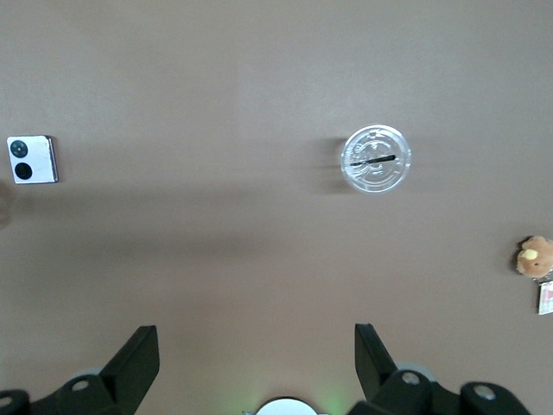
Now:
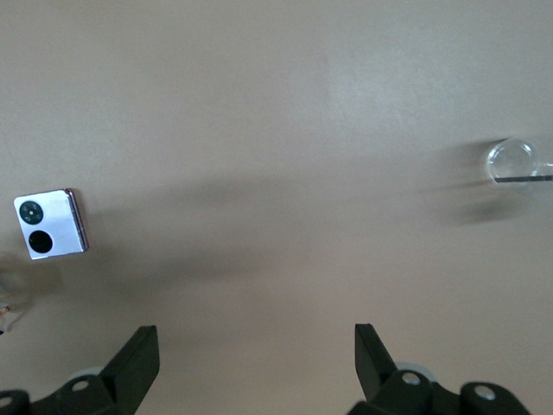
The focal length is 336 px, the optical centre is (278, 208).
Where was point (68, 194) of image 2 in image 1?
[48, 140]
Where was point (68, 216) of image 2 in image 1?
[46, 155]
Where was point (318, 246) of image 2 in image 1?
[222, 198]
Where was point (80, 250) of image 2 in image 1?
[52, 181]
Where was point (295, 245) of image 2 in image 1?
[206, 196]
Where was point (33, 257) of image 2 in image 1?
[16, 181]
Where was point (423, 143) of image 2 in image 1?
[298, 134]
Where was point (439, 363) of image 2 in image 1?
[301, 293]
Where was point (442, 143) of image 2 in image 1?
[311, 136]
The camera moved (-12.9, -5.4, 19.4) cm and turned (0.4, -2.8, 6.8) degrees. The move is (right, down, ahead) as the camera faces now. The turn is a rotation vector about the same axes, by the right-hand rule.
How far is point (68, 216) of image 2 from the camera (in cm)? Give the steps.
Same point in image 1: (46, 155)
Lens distortion: small
Corrected for the turn = (46, 155) rotated by (-0.4, 2.8, -6.8) degrees = (65, 185)
Shift in y = 185 - 216 = -31 px
Pixels from centre = 185 - 208 = -23 px
Depth = (focal length * move down - pixels from centre * move ahead) / shift = (336 * (-5.4) - (-23) * 19.4) / (-31) = (-1814.4 - (-446.2)) / (-31) = -1368.2 / (-31) = 44.1 cm
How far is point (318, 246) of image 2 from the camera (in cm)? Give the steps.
Same point in image 1: (222, 198)
Lens distortion: small
Corrected for the turn = (222, 198) rotated by (-0.4, 2.8, -6.8) degrees = (238, 206)
Shift in x = 238 - 318 = -80 px
Pixels from centre = 238 - 278 = -40 px
Depth = (focal length * move right - pixels from centre * move ahead) / shift = (336 * (-12.9) - (-40) * 19.4) / (-80) = (-4334.4 - (-776)) / (-80) = -3558.4 / (-80) = 44.5 cm
